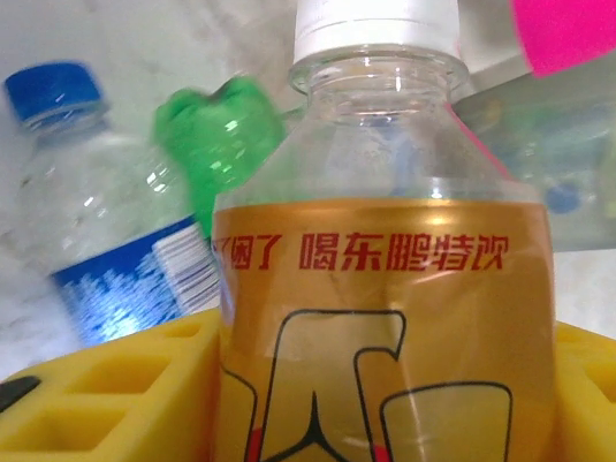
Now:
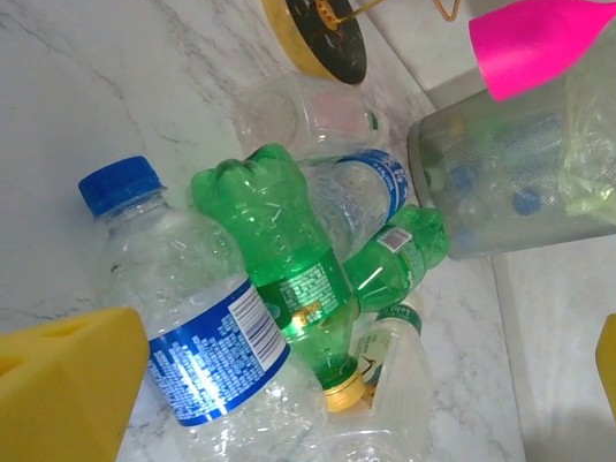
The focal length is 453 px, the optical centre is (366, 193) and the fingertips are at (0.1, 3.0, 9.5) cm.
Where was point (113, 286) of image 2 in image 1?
[27, 203]
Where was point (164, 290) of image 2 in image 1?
[80, 215]
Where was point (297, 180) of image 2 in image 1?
[273, 122]
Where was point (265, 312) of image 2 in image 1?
[205, 258]
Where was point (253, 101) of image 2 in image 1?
[254, 45]
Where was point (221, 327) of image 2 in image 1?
[141, 266]
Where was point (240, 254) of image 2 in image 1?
[186, 189]
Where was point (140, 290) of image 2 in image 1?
[53, 210]
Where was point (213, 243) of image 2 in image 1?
[150, 171]
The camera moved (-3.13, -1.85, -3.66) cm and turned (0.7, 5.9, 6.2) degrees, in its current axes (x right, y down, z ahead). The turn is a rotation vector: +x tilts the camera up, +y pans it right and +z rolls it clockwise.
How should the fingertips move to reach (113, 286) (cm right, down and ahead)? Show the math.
Match in image 1: (27, 203)
Lens distortion: small
Without the rotation = (27, 203) rotated by (-0.7, -5.9, -6.2) degrees = (-49, 252)
Shift in x = -49 − 113 = -162 px
Pixels from centre = -49 − 366 = -415 px
Depth = (focal length × move right − pixels from centre × move ahead) / shift = (453 × (-3.13) − (-415) × (-3.66)) / (-162) = (-1417.89 − 1518.9) / (-162) = -2936.79 / (-162) = 18.1 cm
Right of the camera ≈ -10.3 cm
Down from the camera ≈ 3.7 cm
From the fingertips = (right, down, depth) − fingertips = (-10.3, 3.7, 18.1) − (0.1, 3.0, 9.5) = (-10.4, 0.7, 8.6) cm
Would closing now pinch that exact spot? no
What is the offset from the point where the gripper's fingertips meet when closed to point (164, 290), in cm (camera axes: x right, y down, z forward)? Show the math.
Match in image 1: (80, 215)
Lens distortion: small
Without the rotation = (80, 215) rotated by (-0.7, -5.9, -6.2) degrees = (14, 258)
Shift in x = 14 − 164 = -150 px
Pixels from centre = 14 − 366 = -352 px
Depth = (focal length × move right − pixels from centre × move ahead) / shift = (453 × (-3.13) − (-352) × (-3.66)) / (-150) = (-1417.89 − 1288.32) / (-150) = -2706.21 / (-150) = 18.0 cm
Right of the camera = (x − centre x) × depth / focal length = (164 − 366) × 18.0 / 453 = -8.0 cm
Down from the camera = (y − centre y) × depth / focal length = (290 − 193) × 18.0 / 453 = 3.9 cm
From the fingertips = (right, down, depth) − fingertips = (-8.0, 3.9, 18.0) − (0.1, 3.0, 9.5) = (-8.1, 0.9, 8.5) cm
Would closing now pinch that exact spot? no
